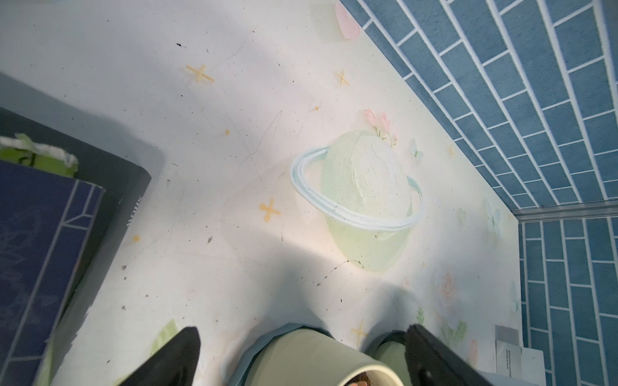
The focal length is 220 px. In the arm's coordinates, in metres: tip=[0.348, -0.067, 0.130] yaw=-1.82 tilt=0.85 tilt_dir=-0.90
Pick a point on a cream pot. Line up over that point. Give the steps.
Cream pot: pixel (311, 354)
Where the gripper would land: (226, 288)
Offset right in the picture ≈ 0.046 m
Offset up in the picture ≈ -0.041 m
Picture right, in the arm's axes = (cos(yaw), sin(yaw)) = (cos(-1.82), sin(-1.82)) = (-0.247, -0.969)
Picture up, in the arm's axes = (-sin(yaw), cos(yaw)) = (0.969, -0.247)
Move = offset right · picture right + offset up · picture up = 0.046 · (-0.247, -0.969) + (-0.041) · (0.969, -0.247) = (-0.051, -0.034) m
Target = tip + move = (0.348, -0.067) + (-0.051, -0.034) = (0.297, -0.101) m
Distance to move = √((-0.051)² + (-0.034)²) = 0.061 m
Already lined up (within 0.02 m)? 0.061 ≥ 0.02, so no
